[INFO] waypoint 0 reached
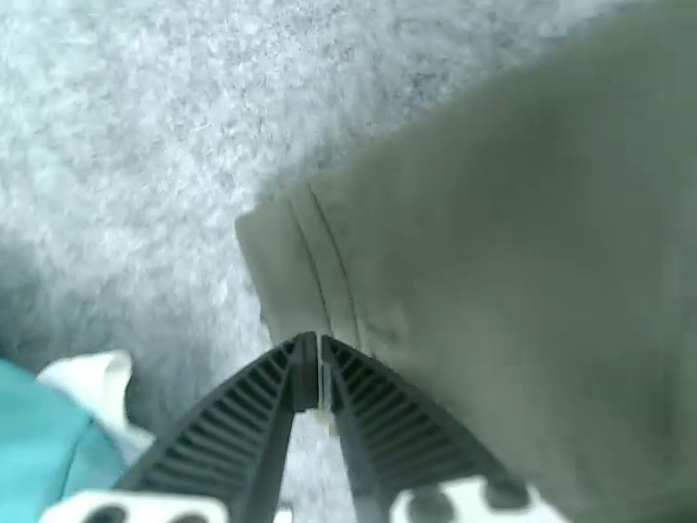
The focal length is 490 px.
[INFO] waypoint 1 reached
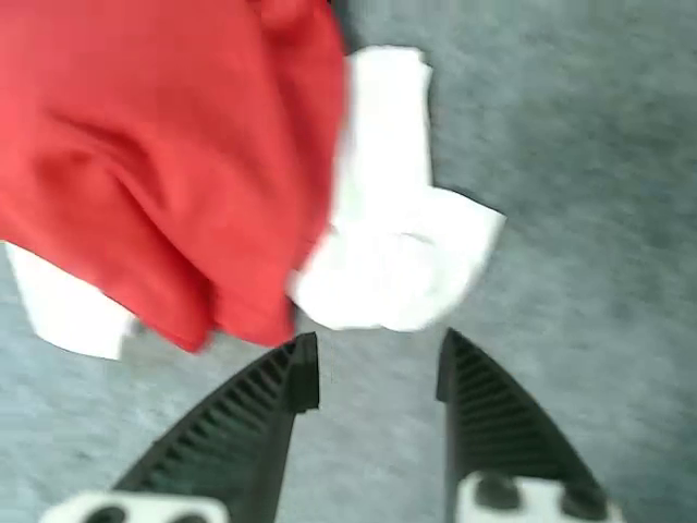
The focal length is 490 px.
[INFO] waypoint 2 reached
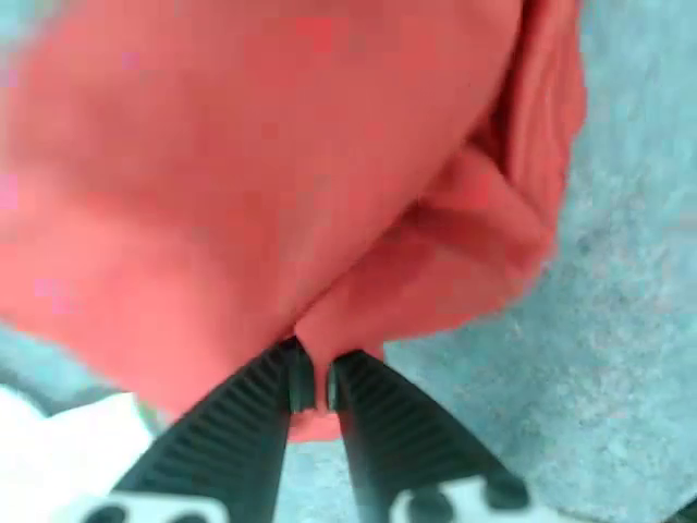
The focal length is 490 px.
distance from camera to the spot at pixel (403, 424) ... 0.10 m
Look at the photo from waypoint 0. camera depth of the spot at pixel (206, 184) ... 0.17 m
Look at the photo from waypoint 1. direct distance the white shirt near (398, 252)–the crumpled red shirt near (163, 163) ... 0.11 m
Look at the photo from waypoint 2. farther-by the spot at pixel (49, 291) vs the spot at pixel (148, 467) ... 0.09 m
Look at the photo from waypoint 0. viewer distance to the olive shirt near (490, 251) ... 0.15 m
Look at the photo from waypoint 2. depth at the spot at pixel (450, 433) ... 0.09 m
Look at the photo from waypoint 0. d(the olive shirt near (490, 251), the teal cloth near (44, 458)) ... 0.15 m
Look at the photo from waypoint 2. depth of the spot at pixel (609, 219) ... 0.18 m
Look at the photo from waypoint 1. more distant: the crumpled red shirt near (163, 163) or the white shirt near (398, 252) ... The white shirt
